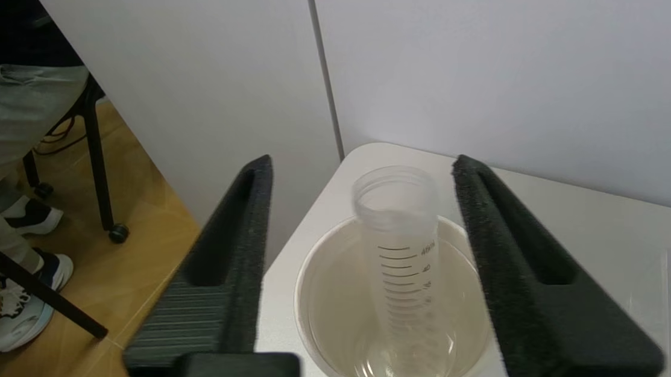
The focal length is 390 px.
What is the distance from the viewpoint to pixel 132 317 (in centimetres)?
115.8

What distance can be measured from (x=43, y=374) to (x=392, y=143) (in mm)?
1253

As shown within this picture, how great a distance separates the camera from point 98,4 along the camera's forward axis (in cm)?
44.2

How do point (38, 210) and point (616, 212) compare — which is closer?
point (616, 212)

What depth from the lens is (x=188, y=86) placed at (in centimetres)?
49.2

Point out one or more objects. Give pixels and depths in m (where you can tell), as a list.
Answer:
- chair [32, 171]: 1.643 m
- empty graduated tube [404, 247]

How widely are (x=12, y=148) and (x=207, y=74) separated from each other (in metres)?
0.882

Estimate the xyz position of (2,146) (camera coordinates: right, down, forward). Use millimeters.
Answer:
(-846, -108, 964)

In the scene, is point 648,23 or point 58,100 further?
point 58,100

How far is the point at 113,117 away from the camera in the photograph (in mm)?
1901

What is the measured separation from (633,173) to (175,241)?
1301 mm

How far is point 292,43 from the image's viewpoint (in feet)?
1.120

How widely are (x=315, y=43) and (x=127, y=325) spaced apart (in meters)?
1.142

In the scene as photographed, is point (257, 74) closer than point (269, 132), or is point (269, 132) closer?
point (257, 74)

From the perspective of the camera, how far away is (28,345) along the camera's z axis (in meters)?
1.139

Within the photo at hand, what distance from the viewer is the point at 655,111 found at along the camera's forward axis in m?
0.232

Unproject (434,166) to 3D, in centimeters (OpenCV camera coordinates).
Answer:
(8.4, -1.9, 33.3)

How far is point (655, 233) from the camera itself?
0.826ft
